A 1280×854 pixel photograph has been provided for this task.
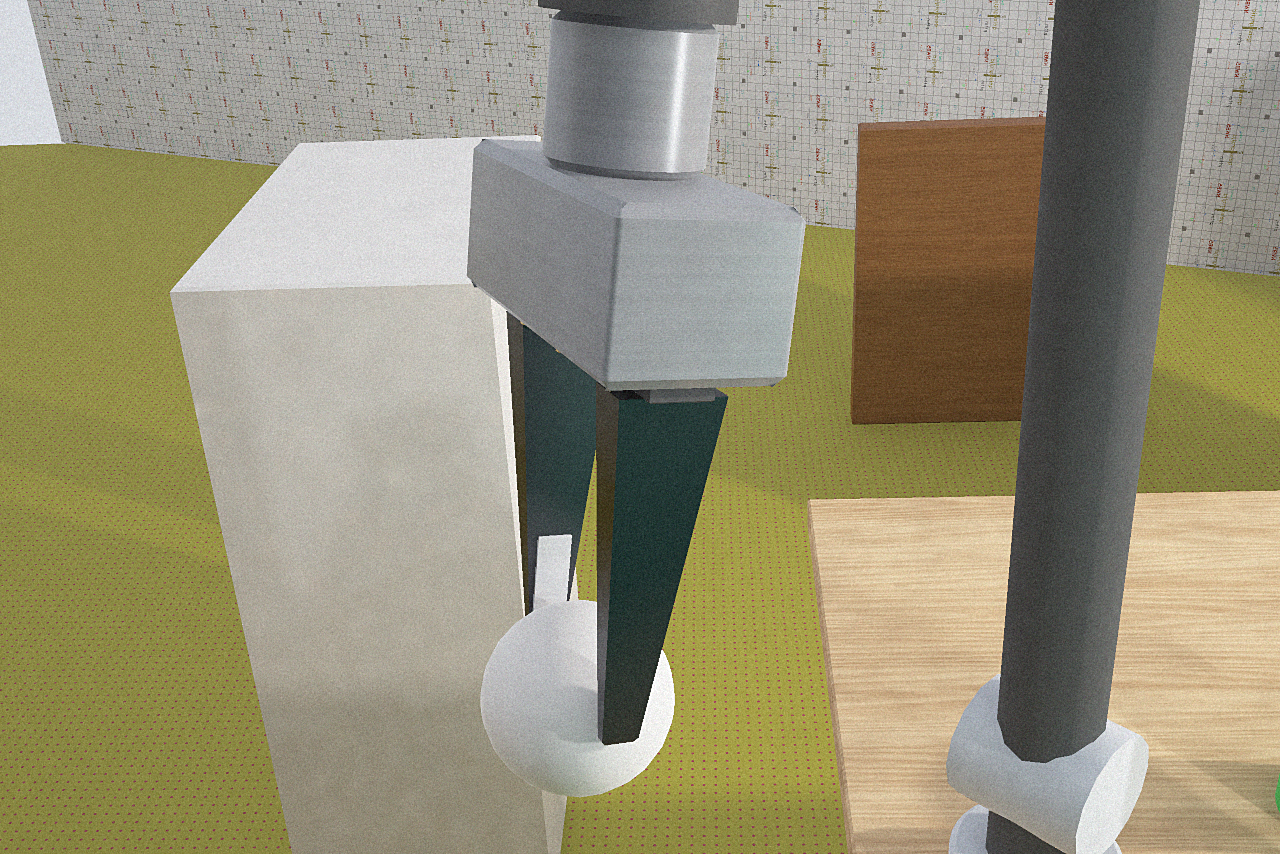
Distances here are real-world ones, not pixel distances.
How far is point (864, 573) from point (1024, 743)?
1.301 ft

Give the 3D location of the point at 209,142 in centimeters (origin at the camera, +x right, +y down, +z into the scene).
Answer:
(-150.8, -99.7, 491.5)

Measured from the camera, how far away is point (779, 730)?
2122 millimetres

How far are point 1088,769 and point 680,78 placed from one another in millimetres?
506

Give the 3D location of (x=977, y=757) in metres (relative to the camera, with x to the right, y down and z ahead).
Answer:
(0.190, 0.186, 0.791)

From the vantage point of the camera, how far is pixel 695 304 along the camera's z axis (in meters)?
0.380

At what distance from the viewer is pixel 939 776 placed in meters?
0.943

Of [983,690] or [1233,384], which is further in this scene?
[1233,384]

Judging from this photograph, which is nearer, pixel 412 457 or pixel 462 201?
pixel 412 457

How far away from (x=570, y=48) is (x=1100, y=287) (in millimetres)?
325

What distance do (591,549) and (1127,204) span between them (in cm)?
202.9

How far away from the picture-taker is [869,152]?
106.06 inches

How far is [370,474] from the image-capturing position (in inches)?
60.32

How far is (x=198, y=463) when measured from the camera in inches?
116.43

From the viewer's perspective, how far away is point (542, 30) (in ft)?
13.652

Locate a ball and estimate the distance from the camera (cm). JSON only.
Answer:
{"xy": [562, 705], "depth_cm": 45.2}

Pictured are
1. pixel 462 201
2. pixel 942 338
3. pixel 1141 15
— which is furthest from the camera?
pixel 942 338

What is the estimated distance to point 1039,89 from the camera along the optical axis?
11.884 feet
